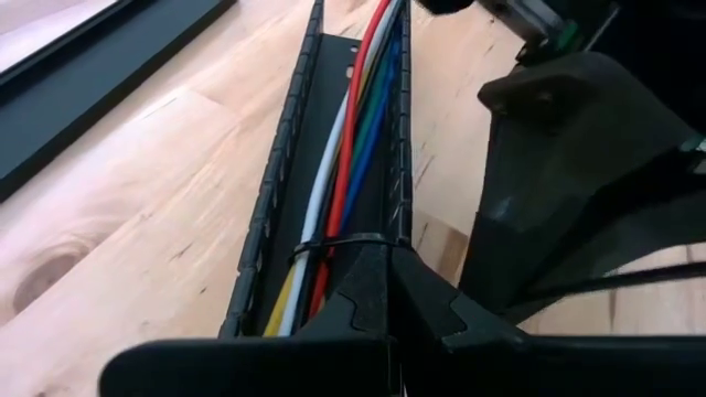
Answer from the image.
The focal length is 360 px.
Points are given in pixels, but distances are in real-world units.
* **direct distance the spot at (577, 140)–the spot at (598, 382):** 0.08 metres
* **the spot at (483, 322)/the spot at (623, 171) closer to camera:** the spot at (483, 322)
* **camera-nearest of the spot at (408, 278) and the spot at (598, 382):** the spot at (598, 382)
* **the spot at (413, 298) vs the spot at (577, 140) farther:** the spot at (577, 140)
